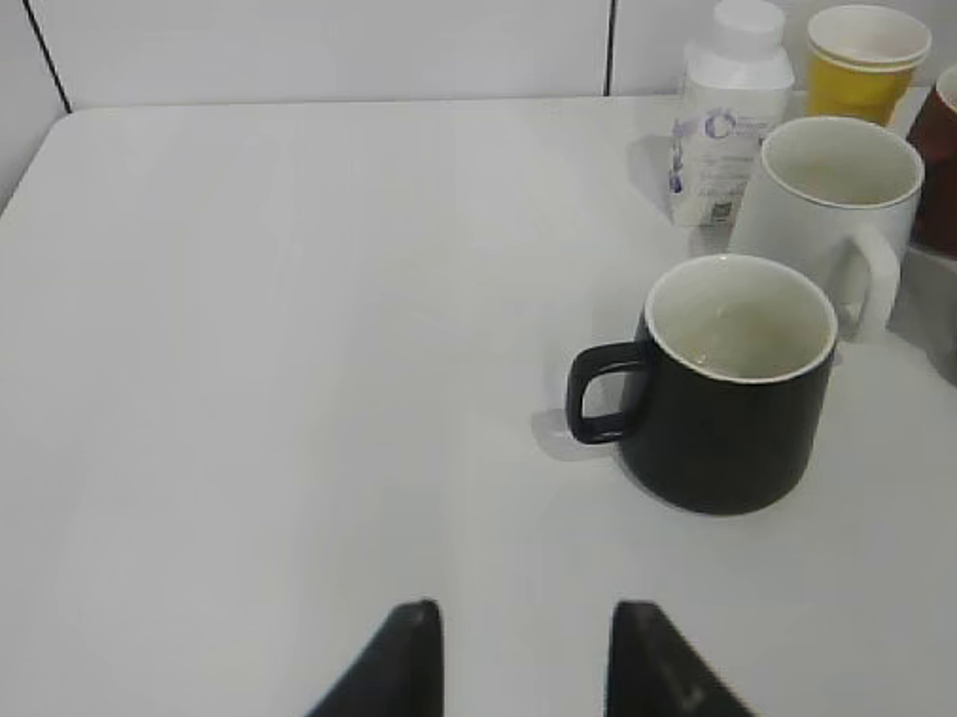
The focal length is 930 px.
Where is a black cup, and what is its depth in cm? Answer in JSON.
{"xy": [732, 384], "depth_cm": 37.1}
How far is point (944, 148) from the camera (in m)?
0.509
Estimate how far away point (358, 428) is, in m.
0.463
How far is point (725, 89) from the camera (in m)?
0.509
